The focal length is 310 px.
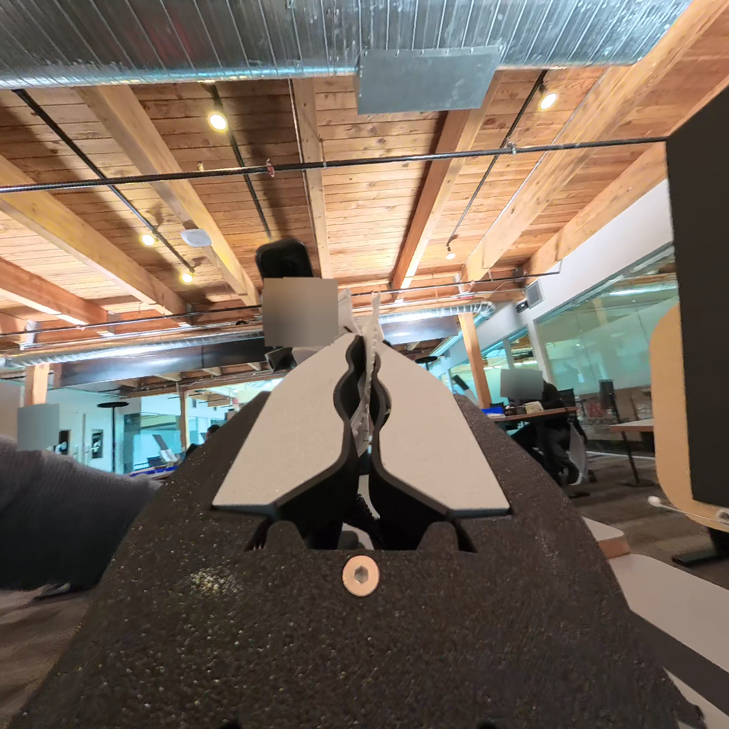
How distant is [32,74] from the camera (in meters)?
1.309

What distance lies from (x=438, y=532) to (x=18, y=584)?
1.420ft

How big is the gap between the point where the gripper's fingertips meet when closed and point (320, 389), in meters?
0.053

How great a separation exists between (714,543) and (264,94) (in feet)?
13.128

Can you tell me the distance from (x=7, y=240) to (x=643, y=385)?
7704 mm

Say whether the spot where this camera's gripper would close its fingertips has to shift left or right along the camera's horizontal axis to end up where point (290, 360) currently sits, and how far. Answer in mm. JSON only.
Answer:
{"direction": "left", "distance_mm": 49}

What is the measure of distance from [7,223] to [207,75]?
133.01 inches

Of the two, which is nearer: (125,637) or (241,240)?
(125,637)

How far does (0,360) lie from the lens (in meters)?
4.617

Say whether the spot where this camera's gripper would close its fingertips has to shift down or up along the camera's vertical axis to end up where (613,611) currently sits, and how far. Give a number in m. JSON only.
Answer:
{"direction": "down", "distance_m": 0.049}

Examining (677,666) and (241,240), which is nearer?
(677,666)

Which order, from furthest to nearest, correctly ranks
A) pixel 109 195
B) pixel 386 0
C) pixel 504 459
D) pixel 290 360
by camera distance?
pixel 109 195 > pixel 386 0 > pixel 290 360 > pixel 504 459

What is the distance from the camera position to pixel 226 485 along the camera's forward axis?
0.221ft

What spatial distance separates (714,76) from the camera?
267.1 centimetres

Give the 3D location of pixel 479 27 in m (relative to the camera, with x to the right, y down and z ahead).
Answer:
(0.509, -1.485, 1.350)

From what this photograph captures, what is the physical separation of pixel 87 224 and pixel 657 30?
4.686 meters

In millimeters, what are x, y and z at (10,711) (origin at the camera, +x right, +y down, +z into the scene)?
(-1544, 1513, 1334)

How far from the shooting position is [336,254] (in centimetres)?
446.4

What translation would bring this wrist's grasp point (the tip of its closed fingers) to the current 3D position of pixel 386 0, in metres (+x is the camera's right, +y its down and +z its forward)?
(0.088, -1.442, 1.078)

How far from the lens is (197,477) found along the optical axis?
0.069m

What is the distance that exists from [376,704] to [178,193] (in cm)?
348.0

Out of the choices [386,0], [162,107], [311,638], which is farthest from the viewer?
[162,107]

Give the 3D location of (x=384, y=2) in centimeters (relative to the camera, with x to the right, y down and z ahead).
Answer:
(8.0, -145.0, 122.4)

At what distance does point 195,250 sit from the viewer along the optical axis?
12.876ft

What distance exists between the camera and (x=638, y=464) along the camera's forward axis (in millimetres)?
3791

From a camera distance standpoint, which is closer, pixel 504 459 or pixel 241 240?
pixel 504 459

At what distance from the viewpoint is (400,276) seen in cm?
492.4
